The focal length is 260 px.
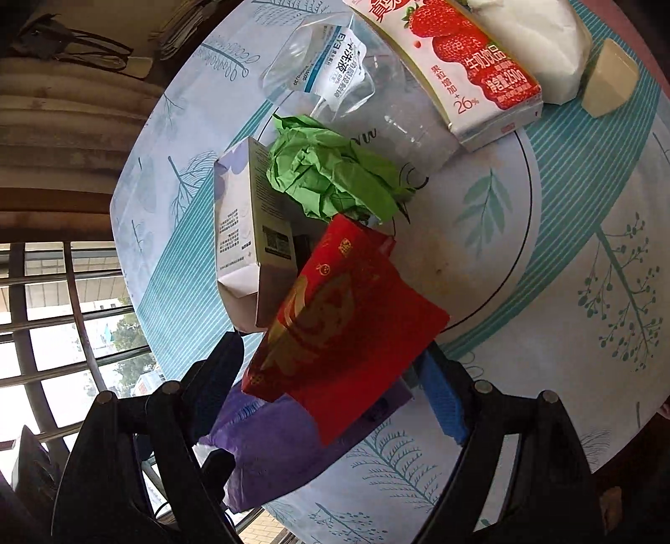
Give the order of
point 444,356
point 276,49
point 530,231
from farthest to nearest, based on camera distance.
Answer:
point 276,49 → point 530,231 → point 444,356

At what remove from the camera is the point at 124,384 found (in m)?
0.39

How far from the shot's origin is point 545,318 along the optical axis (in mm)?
107

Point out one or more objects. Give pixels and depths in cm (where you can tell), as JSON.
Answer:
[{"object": "green paper ball", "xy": [330, 176], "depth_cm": 10.2}, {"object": "milk carton", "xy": [456, 62], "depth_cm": 8.1}, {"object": "white plate", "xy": [481, 234], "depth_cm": 12.4}, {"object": "clear pouch", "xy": [335, 71]}, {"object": "purple bag", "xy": [275, 444], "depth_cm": 11.3}, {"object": "white box", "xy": [247, 234], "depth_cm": 13.1}]

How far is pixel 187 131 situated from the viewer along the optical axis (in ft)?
0.75

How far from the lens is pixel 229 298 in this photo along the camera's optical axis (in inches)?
5.37

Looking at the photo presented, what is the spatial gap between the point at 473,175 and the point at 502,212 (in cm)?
2.7

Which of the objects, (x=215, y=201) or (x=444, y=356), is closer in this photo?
(x=444, y=356)

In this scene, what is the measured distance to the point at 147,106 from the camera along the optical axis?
59.2cm

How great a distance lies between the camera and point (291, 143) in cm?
12.0

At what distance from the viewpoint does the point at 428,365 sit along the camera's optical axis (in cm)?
9.4

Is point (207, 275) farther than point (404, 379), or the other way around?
point (207, 275)

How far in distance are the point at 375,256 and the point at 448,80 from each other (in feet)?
0.30

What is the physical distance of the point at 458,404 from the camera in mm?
66

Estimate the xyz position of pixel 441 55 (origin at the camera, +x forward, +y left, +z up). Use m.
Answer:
(0.084, -0.054, 0.099)

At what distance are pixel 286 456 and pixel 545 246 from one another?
0.600 ft

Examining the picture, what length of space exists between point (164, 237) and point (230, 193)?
0.523ft

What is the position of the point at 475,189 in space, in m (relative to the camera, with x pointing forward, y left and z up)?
(0.123, -0.083, 0.041)
